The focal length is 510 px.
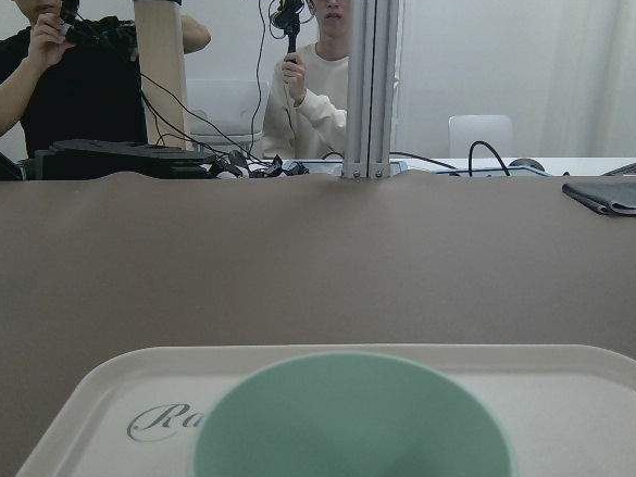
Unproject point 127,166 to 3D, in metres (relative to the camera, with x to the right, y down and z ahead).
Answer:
(-0.284, -0.107, 0.764)

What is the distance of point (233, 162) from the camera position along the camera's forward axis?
107.8 centimetres

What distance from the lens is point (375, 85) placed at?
69.7 centimetres

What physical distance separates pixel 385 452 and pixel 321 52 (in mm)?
1664

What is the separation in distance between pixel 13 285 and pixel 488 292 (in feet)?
1.223

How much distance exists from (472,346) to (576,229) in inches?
12.79

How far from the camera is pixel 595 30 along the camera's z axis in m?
2.364

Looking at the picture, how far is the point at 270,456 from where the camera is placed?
17.2cm

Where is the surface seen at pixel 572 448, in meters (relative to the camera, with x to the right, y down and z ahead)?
(0.120, 0.099, 0.234)

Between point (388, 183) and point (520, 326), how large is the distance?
16.09 inches

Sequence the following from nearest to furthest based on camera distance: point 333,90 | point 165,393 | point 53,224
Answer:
1. point 165,393
2. point 53,224
3. point 333,90

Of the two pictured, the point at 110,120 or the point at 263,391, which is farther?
the point at 110,120

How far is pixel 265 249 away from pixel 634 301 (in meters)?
0.310

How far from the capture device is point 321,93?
5.669ft

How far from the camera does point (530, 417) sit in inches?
10.01

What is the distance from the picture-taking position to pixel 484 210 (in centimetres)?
60.9

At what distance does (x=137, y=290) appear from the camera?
1.289ft

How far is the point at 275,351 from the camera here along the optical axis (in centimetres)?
29.0

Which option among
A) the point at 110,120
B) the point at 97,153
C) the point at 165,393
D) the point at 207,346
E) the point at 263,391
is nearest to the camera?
the point at 263,391

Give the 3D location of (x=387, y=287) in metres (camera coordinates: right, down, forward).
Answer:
(0.056, 0.039, 0.403)

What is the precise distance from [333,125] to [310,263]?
46.85 inches

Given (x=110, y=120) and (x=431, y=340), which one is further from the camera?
(x=110, y=120)

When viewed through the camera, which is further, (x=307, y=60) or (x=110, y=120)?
(x=307, y=60)
